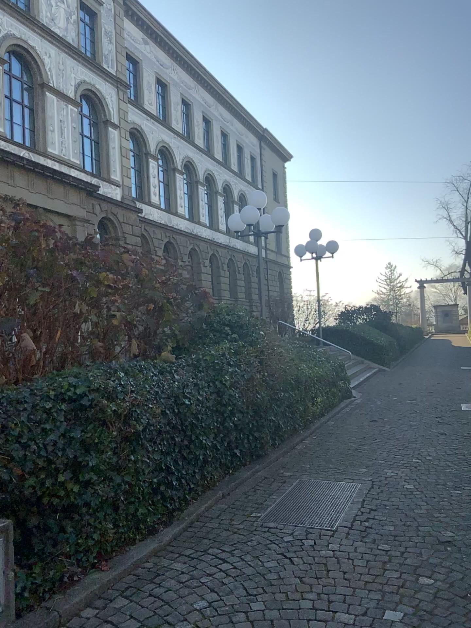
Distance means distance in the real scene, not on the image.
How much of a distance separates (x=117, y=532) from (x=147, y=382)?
1.20m

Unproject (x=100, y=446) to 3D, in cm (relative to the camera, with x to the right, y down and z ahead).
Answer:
(-95, 99, 371)

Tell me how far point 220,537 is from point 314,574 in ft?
2.88

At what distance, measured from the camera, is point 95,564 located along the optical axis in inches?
138

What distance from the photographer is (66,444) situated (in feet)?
11.5

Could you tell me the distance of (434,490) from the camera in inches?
193

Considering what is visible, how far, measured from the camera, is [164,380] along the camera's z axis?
4.78m

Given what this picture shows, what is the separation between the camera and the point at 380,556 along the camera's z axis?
366cm

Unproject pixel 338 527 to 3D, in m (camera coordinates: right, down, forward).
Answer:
(0.83, 1.75, 4.17)

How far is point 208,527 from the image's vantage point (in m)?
4.25

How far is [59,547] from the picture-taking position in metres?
3.36

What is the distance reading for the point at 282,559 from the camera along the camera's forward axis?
367cm

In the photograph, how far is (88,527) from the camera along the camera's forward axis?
3527 millimetres

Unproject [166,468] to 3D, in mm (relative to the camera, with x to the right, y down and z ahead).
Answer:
(-594, 1418, 4602)
